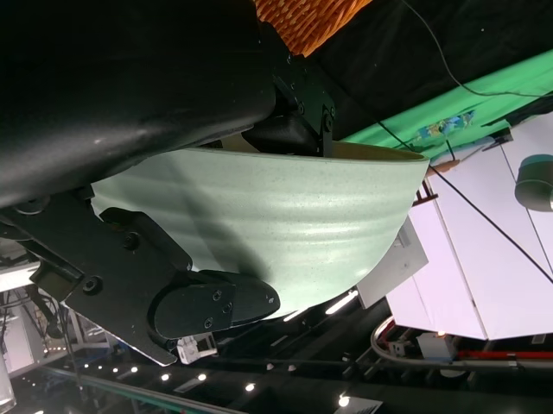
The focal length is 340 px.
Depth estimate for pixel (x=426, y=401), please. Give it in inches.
148.2
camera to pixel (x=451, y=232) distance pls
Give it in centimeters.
191.6
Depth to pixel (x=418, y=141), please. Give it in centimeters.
85.2
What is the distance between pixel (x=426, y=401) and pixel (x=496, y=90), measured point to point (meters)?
4.120
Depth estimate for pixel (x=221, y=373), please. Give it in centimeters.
564.2
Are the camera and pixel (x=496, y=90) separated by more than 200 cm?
No.
